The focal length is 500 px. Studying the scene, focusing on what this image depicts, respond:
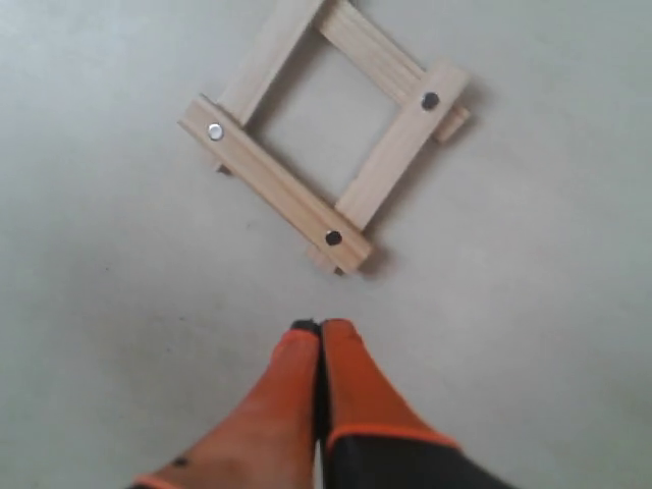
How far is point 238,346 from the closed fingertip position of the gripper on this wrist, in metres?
0.146

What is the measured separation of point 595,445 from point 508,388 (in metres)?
0.048

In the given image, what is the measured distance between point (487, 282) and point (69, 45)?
9.19 inches

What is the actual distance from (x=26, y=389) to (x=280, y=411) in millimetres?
256

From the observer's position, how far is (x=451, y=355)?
243mm

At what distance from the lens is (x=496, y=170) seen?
0.231m

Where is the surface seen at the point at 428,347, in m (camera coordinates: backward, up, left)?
(-0.244, -0.060, -0.050)

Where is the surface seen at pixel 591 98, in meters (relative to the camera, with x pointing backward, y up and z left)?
(-0.223, 0.055, -0.117)

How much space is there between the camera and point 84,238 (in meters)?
0.260

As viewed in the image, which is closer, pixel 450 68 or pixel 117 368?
pixel 450 68

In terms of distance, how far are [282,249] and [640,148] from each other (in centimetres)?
16.8

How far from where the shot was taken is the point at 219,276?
253 mm

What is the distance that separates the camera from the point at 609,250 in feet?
0.751

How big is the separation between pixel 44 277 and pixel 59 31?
0.411 ft

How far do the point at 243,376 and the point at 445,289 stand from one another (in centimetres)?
11.1

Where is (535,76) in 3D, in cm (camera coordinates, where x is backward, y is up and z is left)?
(-22.5, 6.5, -9.4)

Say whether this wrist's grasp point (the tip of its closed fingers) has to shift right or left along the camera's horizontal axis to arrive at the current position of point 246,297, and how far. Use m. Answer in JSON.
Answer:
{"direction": "left", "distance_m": 0.039}

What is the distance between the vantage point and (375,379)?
0.292 feet

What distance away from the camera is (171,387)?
10.35 inches

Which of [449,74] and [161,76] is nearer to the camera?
[449,74]

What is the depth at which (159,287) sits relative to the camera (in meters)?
0.258

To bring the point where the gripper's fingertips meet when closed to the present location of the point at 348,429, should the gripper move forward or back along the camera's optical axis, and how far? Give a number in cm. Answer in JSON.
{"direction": "back", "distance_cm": 4.7}

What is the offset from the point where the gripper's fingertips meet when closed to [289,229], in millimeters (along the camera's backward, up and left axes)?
(-126, 29, 17)

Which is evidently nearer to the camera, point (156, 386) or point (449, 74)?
point (449, 74)

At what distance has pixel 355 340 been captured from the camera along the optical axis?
105 mm
